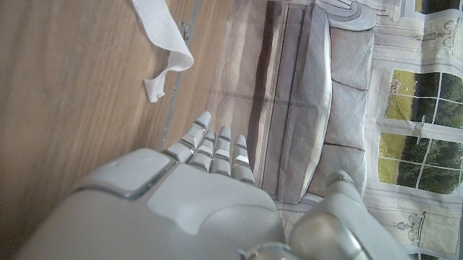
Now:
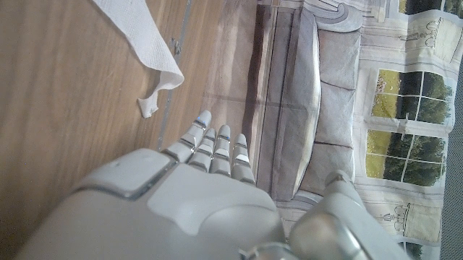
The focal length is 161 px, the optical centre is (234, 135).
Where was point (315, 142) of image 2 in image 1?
[325, 143]
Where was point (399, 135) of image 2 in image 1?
[415, 139]
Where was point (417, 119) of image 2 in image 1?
[434, 122]
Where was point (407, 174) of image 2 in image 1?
[423, 180]
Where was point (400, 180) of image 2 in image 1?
[415, 186]
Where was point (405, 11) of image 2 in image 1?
[421, 11]
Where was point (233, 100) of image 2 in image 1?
[240, 97]
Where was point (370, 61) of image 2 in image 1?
[384, 60]
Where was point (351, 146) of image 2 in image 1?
[363, 148]
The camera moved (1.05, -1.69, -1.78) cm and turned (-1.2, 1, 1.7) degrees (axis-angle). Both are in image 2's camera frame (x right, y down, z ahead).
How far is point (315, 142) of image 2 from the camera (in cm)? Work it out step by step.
Same point in image 1: (325, 143)
Lens distortion: small
Without the rotation = (325, 143) rotated by (1.2, -1, -1.7) degrees = (321, 137)
Shift in x = 321 − 315 = 6 px, too small to triangulate
Depth by eye ≈ 52.3 cm
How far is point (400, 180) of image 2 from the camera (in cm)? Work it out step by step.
Same point in image 1: (415, 186)
Lens distortion: small
Without the rotation = (415, 186) rotated by (1.2, -1, -1.7) degrees = (409, 176)
Shift in x = 409 − 400 = 9 px, too small to triangulate
Depth by eye ≈ 55.0 cm
